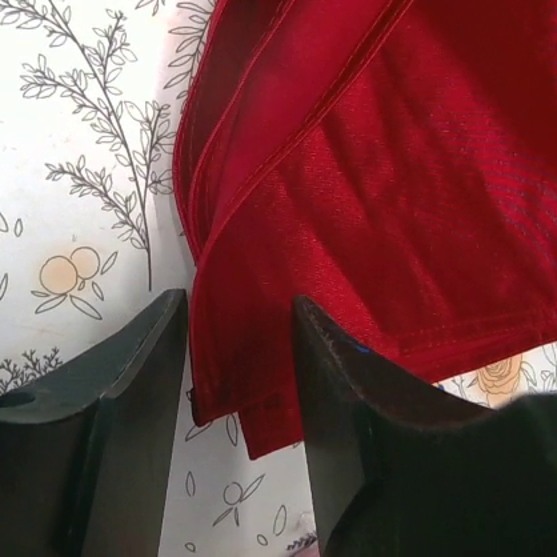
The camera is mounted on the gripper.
Measured along the approach axis, the fingertips are short of the red cloth at (428, 147) by 0.064 metres.
Measured against the claw, the red cloth at (428, 147) lies right.
